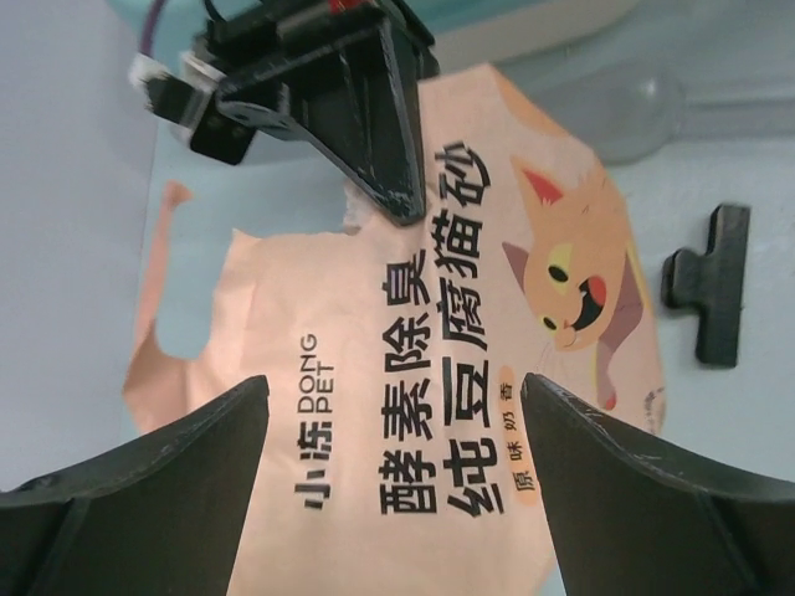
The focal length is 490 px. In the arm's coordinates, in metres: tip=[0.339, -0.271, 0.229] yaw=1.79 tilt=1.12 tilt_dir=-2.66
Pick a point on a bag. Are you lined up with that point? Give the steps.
Bag: at (393, 338)
Going straight down, the gripper lands at: (438, 363)
Gap right in the picture ≈ -0.017 m
Gap up in the picture ≈ 0.010 m
Picture right, in the arm's axes = (cos(yaw), sin(yaw)) = (cos(1.79), sin(1.79)) = (-0.217, 0.976)
Picture up, in the arm's axes = (-sin(yaw), cos(yaw)) = (-0.976, -0.217)
Move = gap right × picture right + gap up × picture up = -0.017 × (-0.217, 0.976) + 0.010 × (-0.976, -0.217) = (-0.006, -0.019) m
Target = tip + move = (0.339, -0.271) + (-0.006, -0.019) = (0.333, -0.290) m
Distance to move = √((-0.006)² + (-0.019)²) = 0.01992 m
Lined up (within 0.02 m)? 0.01992 < 0.02, so yes
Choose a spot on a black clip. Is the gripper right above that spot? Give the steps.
Black clip: at (704, 284)
Going straight down, the gripper lands at: (438, 363)
Gap right in the picture ≈ 0.102 m
Gap up in the picture ≈ 0.052 m
Picture right, in the arm's axes = (cos(yaw), sin(yaw)) = (cos(1.79), sin(1.79)) = (-0.217, 0.976)
Picture up, in the arm's axes = (-sin(yaw), cos(yaw)) = (-0.976, -0.217)
Move = gap right × picture right + gap up × picture up = 0.102 × (-0.217, 0.976) + 0.052 × (-0.976, -0.217) = (-0.073, 0.088) m
Target = tip + move = (0.339, -0.271) + (-0.073, 0.088) = (0.266, -0.183) m
Distance to move = √((-0.073)² + 0.088²) = 0.114 m
Lined up (within 0.02 m)? 0.114 ≥ 0.02, so no
